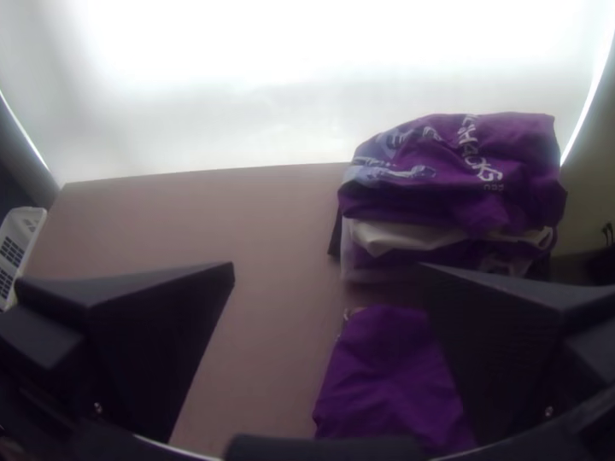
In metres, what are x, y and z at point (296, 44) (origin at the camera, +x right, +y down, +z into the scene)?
(-0.025, -0.346, 0.472)

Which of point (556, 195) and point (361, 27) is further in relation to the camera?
point (361, 27)

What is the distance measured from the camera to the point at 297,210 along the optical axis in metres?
0.49

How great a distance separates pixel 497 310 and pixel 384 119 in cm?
60.0

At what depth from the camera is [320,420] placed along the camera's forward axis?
0.812ft

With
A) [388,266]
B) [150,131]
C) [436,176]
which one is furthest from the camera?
[150,131]

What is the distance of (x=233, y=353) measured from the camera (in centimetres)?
37.3

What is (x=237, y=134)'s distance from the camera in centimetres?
66.3

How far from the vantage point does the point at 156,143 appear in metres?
0.71

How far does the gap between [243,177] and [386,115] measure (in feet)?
1.07

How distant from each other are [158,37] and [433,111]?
2.026ft

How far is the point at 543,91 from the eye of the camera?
44.3 cm

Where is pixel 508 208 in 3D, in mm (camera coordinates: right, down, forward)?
(215, -18, 262)

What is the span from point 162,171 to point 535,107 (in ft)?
3.35

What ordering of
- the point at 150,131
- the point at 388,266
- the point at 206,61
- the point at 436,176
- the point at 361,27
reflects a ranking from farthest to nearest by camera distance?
the point at 150,131, the point at 206,61, the point at 361,27, the point at 388,266, the point at 436,176

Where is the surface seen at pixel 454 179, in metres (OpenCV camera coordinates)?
(0.157, -0.052, 0.283)

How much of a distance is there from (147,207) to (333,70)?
47.8 centimetres

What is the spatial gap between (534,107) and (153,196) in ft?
2.93

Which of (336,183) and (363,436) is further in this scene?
(336,183)

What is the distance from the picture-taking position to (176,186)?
22.96 inches

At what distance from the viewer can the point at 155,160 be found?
0.76 meters

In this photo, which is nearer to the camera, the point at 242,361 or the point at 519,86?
the point at 242,361

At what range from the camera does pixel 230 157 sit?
0.73 metres
